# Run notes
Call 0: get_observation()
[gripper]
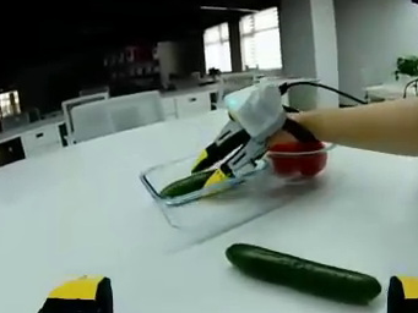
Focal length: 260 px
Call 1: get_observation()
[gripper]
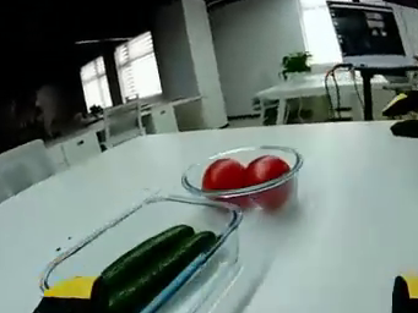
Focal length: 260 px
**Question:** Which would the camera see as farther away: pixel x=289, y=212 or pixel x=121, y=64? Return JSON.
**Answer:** {"estimate": "pixel x=121, y=64"}

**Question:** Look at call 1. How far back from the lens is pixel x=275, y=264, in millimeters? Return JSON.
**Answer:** {"estimate_mm": 243}

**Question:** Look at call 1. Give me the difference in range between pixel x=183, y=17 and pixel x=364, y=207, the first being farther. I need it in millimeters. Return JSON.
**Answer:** {"estimate_mm": 3440}

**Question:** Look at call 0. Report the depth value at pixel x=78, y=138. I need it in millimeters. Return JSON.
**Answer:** {"estimate_mm": 1126}

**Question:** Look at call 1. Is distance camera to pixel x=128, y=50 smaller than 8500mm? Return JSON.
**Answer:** {"estimate": true}

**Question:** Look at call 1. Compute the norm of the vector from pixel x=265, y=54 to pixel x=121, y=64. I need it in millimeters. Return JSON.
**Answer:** {"estimate_mm": 2957}

